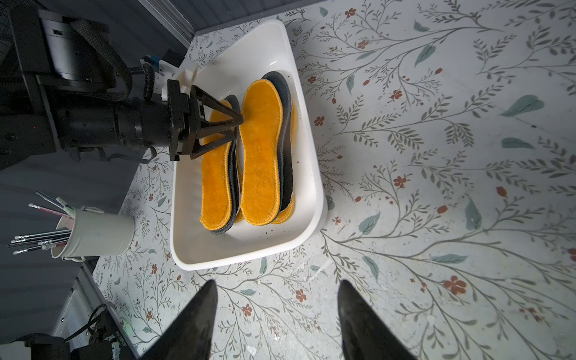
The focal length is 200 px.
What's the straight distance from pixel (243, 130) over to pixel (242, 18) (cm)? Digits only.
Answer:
39.2
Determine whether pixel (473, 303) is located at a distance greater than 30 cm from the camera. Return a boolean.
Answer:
false
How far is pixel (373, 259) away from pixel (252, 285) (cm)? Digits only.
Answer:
17.4
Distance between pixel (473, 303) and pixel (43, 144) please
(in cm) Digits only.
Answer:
41.8
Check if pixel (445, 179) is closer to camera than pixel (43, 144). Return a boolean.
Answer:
false
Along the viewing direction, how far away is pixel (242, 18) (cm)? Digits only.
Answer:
54.4
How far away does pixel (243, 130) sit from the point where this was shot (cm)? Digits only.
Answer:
33.2
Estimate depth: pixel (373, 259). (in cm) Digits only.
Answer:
23.4
